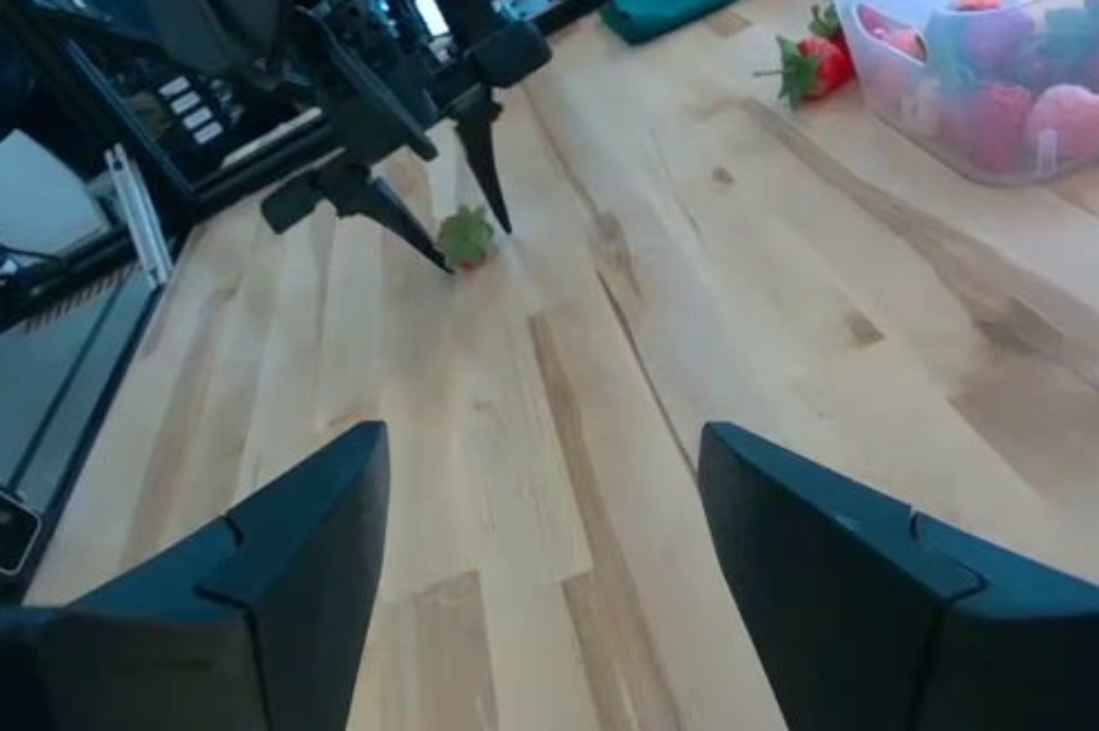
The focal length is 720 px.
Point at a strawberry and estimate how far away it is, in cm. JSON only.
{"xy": [816, 65], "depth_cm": 39.3}
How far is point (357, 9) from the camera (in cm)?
35.1
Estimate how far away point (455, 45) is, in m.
0.728
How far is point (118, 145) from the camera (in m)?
0.702
